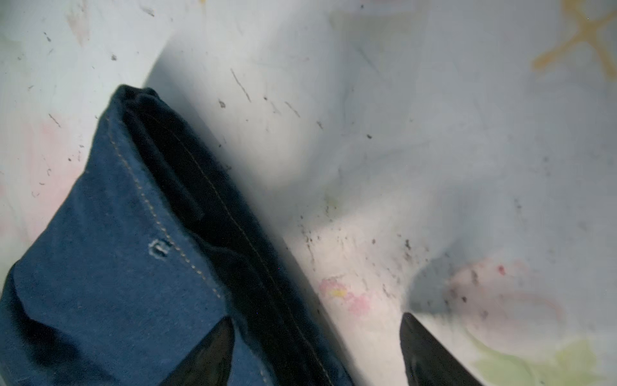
**Distance from the end of the fingers to the denim skirt at (100, 283), please. Reply in plain English.**
About 14.6 cm from the denim skirt at (100, 283).

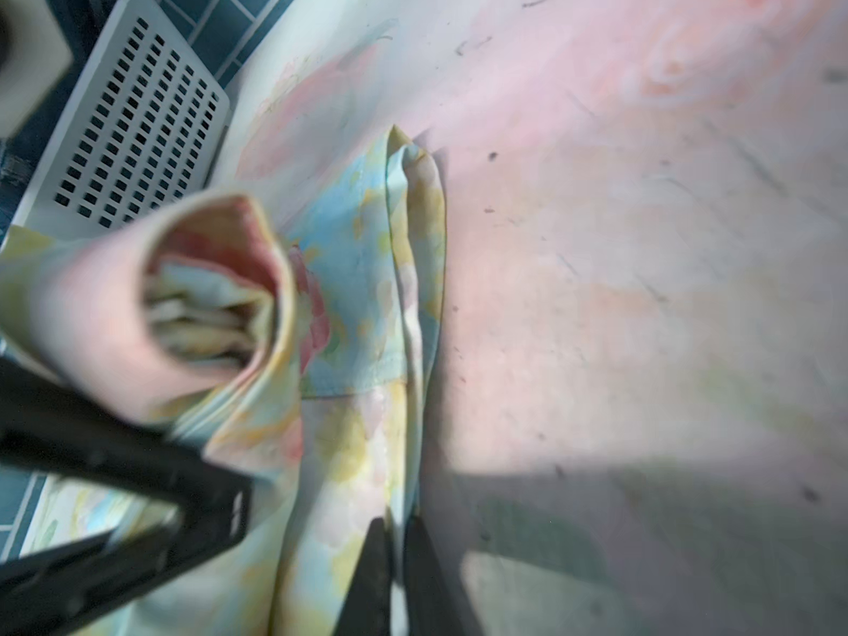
**Distance from the end of the fingers to the white perforated basket at (146, 120), please. Reply in plain English.**
About 36.3 cm from the white perforated basket at (146, 120).

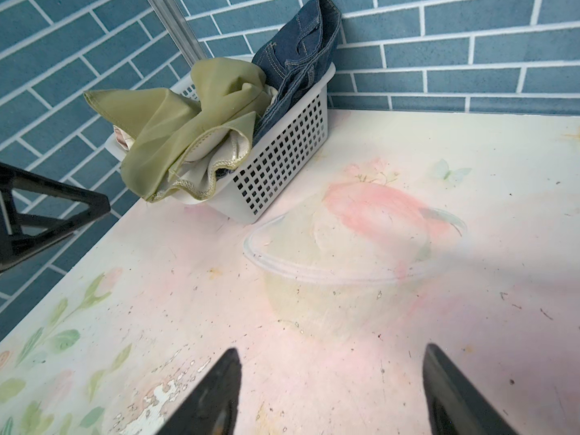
**Distance from the end of the fingers to the white basket at (289, 154), please. Reply in plain English.**
About 31.6 cm from the white basket at (289, 154).

